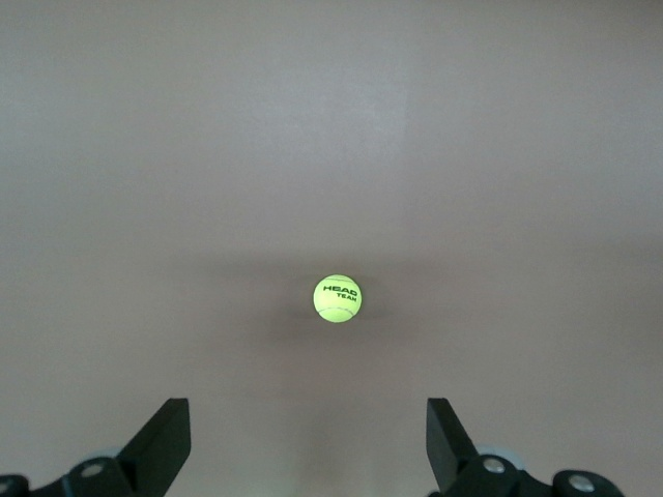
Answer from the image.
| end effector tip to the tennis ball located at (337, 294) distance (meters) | 0.372 |
